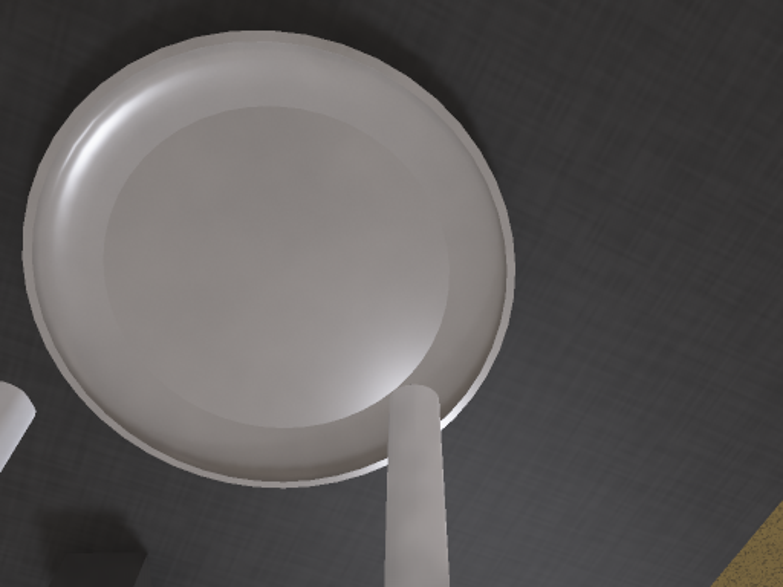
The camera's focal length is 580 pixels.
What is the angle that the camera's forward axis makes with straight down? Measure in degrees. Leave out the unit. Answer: 22
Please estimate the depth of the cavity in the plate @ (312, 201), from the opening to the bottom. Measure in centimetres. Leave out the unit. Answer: 1.0
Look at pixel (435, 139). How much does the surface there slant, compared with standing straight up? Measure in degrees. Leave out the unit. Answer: 67
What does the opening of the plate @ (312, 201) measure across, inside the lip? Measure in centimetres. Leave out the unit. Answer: 16.6
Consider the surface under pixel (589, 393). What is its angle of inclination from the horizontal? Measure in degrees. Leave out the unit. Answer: 0
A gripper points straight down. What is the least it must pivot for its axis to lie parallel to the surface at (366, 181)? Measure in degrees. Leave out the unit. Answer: 90
